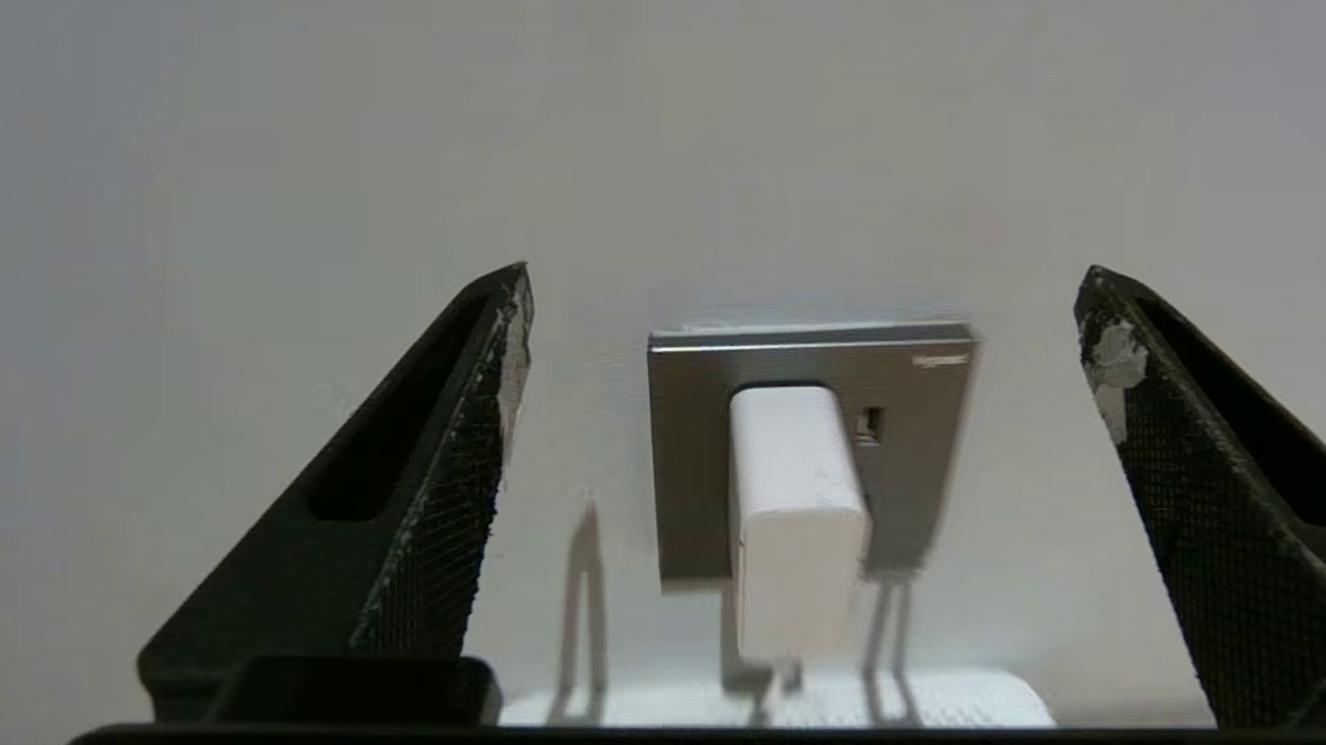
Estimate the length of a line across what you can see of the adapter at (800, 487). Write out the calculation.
True span ≈ 7.6 cm
Endpoints: (800, 386), (800, 661)
Span in pixels = 661 − 386 = 275 px
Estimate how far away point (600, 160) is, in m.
0.18
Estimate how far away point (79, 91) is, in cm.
16.7
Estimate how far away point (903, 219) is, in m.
0.19
